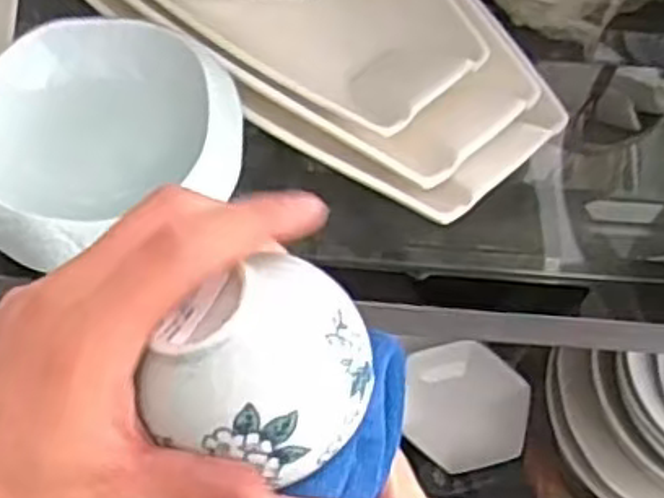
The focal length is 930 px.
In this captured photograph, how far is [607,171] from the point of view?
169.8cm

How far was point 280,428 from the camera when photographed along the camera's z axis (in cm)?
28.0

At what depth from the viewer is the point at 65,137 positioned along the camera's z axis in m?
0.591

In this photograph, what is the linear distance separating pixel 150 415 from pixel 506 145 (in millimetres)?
417

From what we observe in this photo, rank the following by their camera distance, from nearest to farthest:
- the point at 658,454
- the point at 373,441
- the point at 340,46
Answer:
1. the point at 373,441
2. the point at 340,46
3. the point at 658,454

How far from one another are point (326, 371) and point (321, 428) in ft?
0.062

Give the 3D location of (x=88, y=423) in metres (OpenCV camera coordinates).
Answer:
(-0.075, 0.054, 0.282)

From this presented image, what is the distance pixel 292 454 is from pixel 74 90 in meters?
0.386

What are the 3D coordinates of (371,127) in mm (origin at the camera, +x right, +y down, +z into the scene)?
(27, -84, 648)

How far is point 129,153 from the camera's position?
1.937ft

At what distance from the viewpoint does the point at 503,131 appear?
65.2 cm

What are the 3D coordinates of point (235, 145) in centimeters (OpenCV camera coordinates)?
(-6.5, -6.9, 61.7)

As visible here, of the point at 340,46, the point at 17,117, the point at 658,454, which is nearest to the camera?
the point at 17,117

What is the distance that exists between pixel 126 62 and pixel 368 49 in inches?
7.29

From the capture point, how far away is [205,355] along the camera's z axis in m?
0.281

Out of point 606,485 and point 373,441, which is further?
point 606,485

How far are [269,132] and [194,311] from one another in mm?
393

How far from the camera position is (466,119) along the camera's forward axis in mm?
650

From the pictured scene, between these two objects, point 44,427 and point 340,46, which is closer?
point 44,427

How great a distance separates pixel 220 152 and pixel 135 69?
0.254 ft

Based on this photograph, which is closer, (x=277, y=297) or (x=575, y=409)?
(x=277, y=297)

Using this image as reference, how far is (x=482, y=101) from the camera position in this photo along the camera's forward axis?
662 mm

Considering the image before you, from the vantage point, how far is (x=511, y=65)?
0.686m
